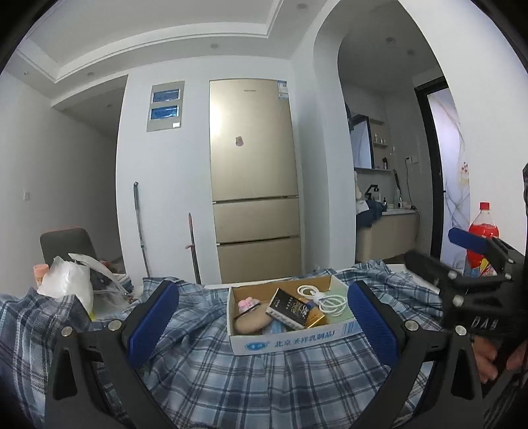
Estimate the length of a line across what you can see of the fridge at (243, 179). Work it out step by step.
Physical span ≈ 51.0 cm
Edges: (211, 182), (296, 176)
Apparent span = √((296 - 211)² + (182 - 176)²) = 85 px
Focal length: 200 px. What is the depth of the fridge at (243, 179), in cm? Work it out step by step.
Distance = focal length × physical span / apparent span = 200 × 51.0 / 85 = 120.0 cm
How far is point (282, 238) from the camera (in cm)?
123.6
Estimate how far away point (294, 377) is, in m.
0.199
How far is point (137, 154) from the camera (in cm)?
144.2
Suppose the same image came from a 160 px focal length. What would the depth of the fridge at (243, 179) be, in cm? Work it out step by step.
Distance = focal length × physical span / apparent span = 160 × 51.0 / 85 = 96.0 cm
